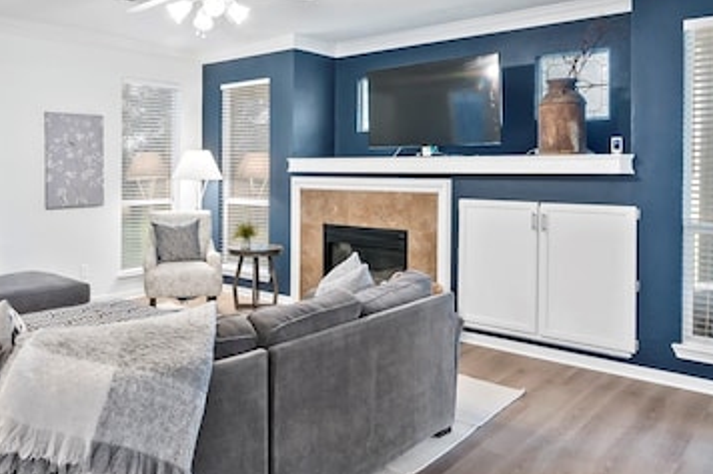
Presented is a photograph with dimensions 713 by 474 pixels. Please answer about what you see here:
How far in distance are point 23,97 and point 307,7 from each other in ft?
8.43

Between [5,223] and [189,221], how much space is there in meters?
1.60

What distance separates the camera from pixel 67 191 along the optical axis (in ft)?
17.5

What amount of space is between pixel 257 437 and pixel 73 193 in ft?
13.4

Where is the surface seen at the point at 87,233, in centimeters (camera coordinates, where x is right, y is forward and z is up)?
(-254, 557, 3)

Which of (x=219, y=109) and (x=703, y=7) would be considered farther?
(x=219, y=109)

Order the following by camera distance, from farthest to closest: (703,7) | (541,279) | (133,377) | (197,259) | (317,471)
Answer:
1. (197,259)
2. (541,279)
3. (703,7)
4. (317,471)
5. (133,377)

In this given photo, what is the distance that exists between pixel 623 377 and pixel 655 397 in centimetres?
34

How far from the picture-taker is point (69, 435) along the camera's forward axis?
168cm

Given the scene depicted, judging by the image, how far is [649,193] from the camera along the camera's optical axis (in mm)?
4293

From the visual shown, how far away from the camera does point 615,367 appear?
454cm

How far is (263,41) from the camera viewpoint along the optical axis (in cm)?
591

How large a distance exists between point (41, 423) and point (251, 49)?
5028 mm

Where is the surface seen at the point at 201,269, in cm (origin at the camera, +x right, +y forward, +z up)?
(-138, 537, -28)

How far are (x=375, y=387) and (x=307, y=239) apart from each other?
3.36 metres

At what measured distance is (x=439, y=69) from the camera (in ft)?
16.9

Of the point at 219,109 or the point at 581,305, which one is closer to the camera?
the point at 581,305

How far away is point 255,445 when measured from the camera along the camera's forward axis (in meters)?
2.15

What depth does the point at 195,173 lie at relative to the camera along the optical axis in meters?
5.70

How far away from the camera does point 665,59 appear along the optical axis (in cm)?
414

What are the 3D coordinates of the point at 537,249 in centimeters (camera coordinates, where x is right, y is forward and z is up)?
(128, 476, -7)

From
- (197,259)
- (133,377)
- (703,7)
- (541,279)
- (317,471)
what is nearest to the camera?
(133,377)
